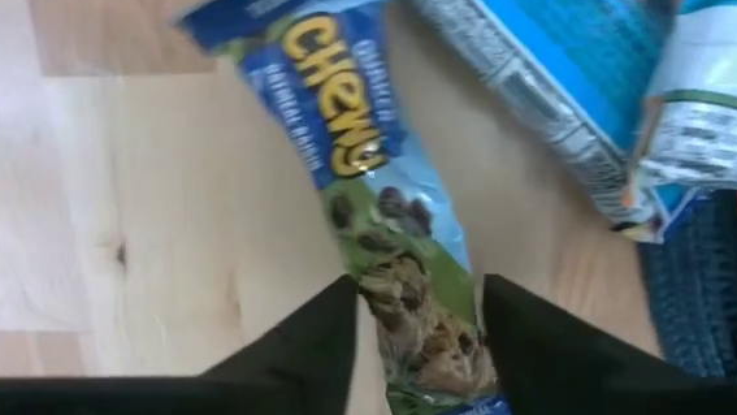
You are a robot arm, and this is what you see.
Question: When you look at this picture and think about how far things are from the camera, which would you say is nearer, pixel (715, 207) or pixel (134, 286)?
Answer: pixel (715, 207)

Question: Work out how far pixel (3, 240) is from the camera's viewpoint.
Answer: 12.4 cm

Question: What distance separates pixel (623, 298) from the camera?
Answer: 11.3 cm

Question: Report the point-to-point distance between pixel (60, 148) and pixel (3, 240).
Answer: 3.4 cm

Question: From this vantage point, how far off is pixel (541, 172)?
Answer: 10.7 cm

